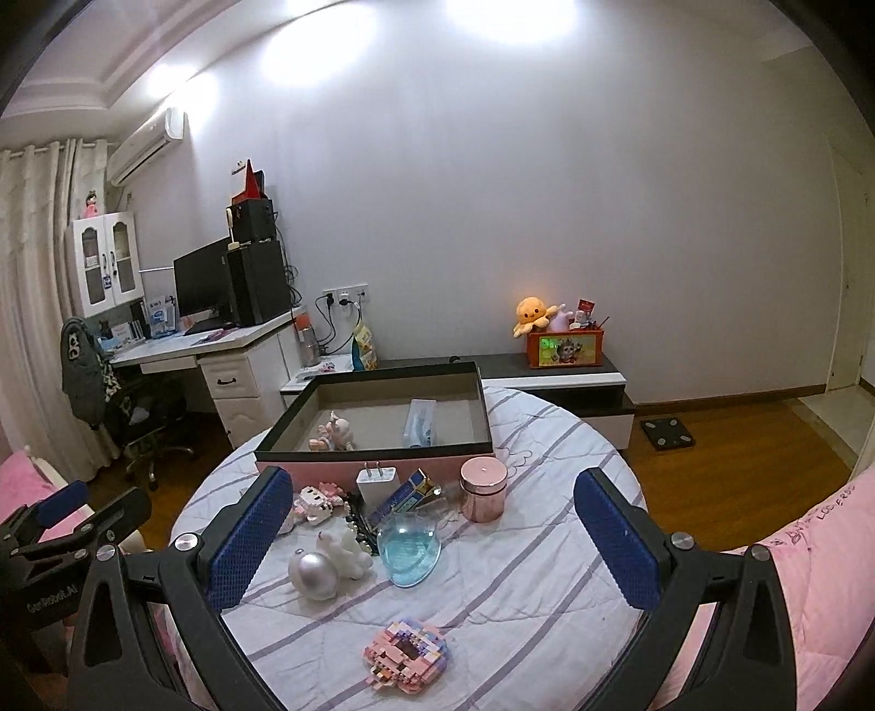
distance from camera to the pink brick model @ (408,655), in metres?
About 0.169 metres
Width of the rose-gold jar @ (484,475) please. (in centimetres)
About 4.1 centimetres
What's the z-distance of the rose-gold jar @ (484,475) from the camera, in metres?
About 0.303 metres
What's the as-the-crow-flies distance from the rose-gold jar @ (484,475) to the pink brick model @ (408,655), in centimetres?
About 17.7 centimetres
